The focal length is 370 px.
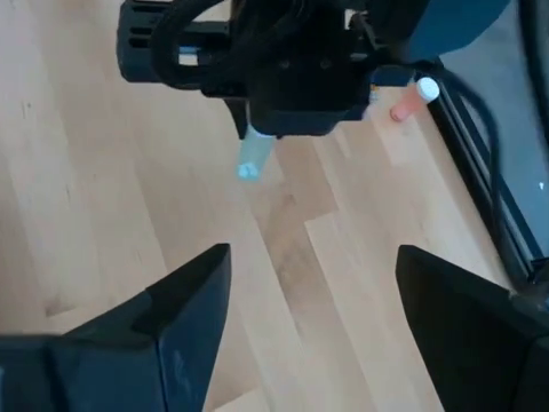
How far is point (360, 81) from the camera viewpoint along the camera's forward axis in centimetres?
17.5

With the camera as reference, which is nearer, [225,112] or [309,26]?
[309,26]

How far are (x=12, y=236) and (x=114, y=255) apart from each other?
77mm

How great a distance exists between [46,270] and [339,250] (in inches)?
10.37

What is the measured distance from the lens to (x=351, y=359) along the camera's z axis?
13.88 inches

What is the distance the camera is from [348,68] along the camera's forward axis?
17.4 cm

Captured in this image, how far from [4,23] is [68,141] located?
0.129 metres

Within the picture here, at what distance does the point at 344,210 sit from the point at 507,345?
342 mm

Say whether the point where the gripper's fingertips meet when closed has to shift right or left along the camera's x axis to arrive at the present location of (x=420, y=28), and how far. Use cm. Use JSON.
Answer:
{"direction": "right", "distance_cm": 3.9}

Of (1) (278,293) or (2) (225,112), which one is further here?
(2) (225,112)

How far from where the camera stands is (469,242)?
1.470 ft

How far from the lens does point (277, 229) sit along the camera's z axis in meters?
0.369

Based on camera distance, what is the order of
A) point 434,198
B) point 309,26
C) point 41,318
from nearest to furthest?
point 309,26 → point 41,318 → point 434,198

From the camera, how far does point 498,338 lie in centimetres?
6.4

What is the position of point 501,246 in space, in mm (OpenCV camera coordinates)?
(284, 51, 456)

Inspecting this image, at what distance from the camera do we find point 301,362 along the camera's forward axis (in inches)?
13.25

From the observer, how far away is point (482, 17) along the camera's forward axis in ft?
0.436

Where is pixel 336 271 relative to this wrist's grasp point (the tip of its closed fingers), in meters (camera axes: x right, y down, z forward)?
(0.051, 0.048, 0.267)

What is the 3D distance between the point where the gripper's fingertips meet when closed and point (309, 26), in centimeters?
12.2

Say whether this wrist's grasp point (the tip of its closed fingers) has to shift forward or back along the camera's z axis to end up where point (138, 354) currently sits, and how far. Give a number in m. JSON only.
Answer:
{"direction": "back", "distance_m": 0.054}

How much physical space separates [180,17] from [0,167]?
21.6cm

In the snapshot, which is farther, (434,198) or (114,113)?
(434,198)

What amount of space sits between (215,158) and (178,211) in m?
0.066

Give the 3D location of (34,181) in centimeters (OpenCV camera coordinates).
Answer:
(-19.9, -2.0, 30.9)

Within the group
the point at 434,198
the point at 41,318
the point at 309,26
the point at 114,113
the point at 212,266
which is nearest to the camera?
the point at 212,266

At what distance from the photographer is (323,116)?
0.583ft

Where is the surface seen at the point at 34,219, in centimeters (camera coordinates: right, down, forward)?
(-19.3, 1.1, 30.0)
